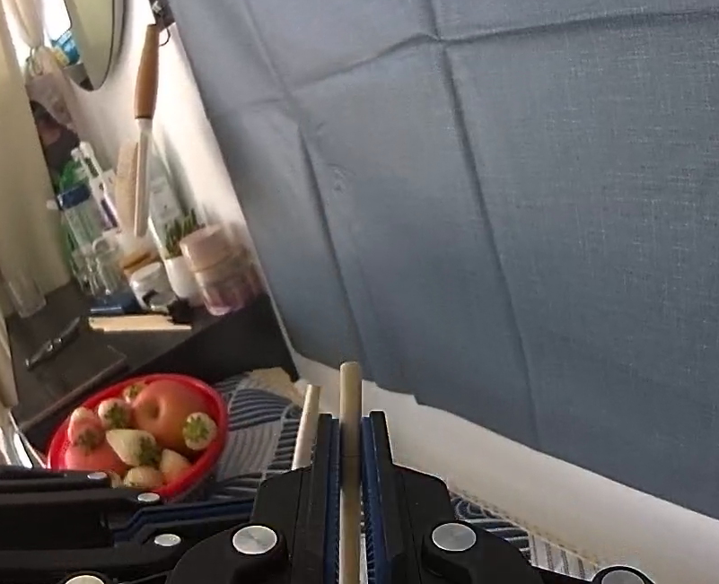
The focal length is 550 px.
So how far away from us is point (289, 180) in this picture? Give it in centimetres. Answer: 51.9 cm
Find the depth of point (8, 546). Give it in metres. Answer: 0.123 m
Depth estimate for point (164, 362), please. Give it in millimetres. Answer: 627 mm
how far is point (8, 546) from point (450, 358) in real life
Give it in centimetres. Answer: 36.9 cm
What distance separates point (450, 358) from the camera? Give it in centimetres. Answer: 44.8 cm
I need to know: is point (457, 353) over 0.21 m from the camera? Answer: yep
